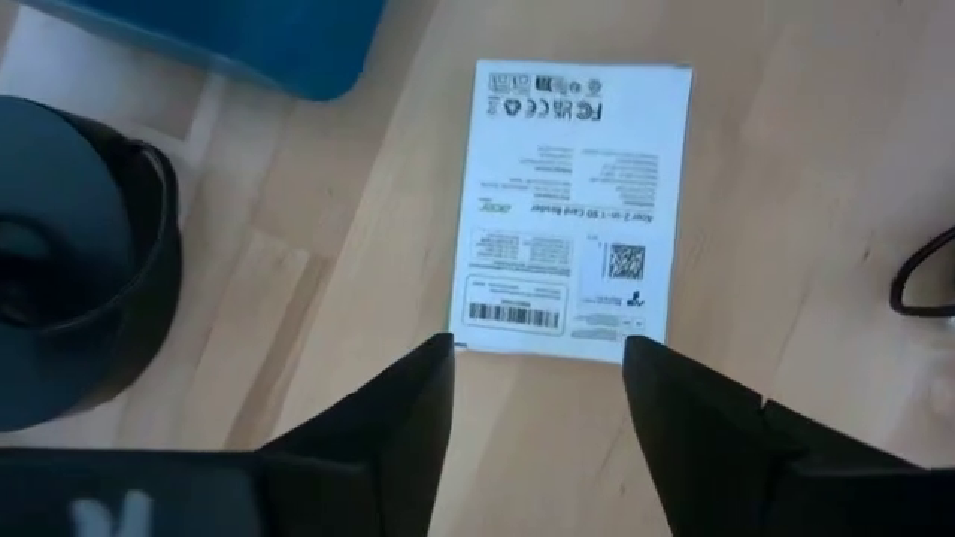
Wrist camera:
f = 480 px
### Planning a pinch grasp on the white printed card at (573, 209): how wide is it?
Around 8.4 cm, I'd say.

